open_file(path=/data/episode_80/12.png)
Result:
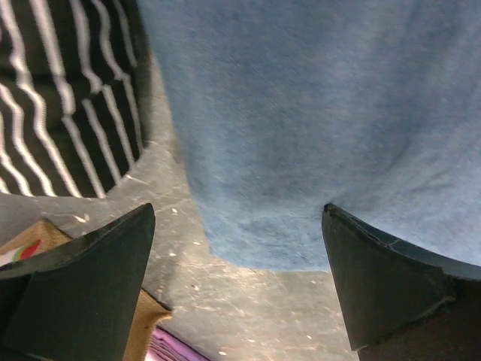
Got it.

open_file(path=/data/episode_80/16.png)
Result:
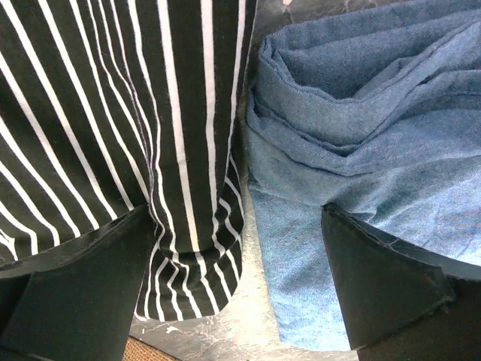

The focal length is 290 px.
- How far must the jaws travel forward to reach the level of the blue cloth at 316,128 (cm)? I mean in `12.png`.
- 2.4 cm.
